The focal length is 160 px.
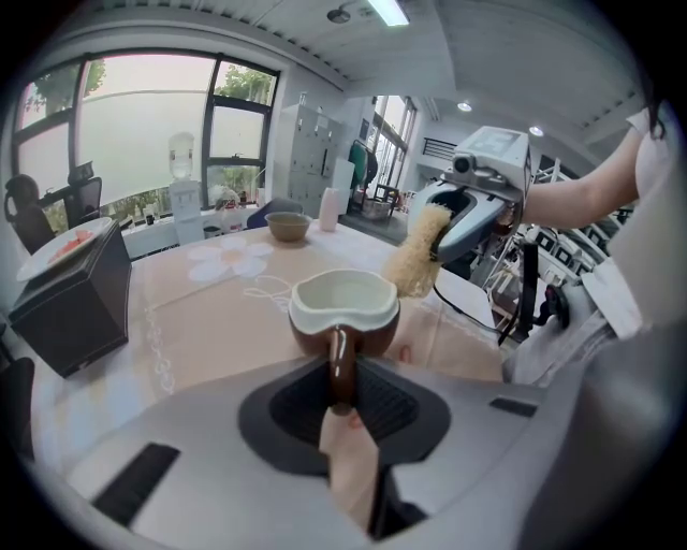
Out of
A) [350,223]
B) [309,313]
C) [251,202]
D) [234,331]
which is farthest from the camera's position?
[350,223]

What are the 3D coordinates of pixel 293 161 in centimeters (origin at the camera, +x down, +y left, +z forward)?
(-146.3, 61.1, 180.8)

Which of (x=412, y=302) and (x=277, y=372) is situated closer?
(x=277, y=372)

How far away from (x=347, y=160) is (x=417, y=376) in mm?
3192

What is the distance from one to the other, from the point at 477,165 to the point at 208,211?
2.590 m

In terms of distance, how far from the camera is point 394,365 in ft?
0.269

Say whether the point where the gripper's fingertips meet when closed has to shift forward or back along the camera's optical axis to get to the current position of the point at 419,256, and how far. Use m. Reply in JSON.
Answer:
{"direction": "forward", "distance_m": 0.019}

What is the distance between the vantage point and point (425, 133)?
423.2cm

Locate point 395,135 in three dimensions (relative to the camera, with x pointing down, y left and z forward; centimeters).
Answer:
(-412.6, -162.9, 381.3)

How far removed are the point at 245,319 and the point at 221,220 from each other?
2202 millimetres

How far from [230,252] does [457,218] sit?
36.7 cm

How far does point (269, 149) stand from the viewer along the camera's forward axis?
1949mm

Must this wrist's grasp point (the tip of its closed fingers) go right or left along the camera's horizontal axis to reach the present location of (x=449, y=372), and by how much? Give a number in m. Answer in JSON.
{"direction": "right", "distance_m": 0.123}

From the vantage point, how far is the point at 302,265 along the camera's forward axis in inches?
11.61

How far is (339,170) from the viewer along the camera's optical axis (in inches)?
96.94

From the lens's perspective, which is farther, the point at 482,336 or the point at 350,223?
the point at 350,223

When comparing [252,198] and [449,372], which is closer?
[449,372]

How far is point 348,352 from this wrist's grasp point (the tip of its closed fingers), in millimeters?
10

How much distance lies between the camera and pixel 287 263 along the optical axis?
29.1 cm

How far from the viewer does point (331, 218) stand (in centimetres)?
47.4

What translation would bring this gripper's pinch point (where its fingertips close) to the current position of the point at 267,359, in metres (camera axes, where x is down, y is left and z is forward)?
(0.030, 0.080, 0.031)

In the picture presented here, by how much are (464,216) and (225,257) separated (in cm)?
36.6

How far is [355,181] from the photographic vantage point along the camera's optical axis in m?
2.981

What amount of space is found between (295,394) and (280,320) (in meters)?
0.128

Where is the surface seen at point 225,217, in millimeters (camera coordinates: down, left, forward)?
(-718, 1446, 1731)

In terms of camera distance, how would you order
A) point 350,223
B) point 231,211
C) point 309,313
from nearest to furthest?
point 309,313
point 231,211
point 350,223

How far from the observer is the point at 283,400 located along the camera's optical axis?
0.192 feet
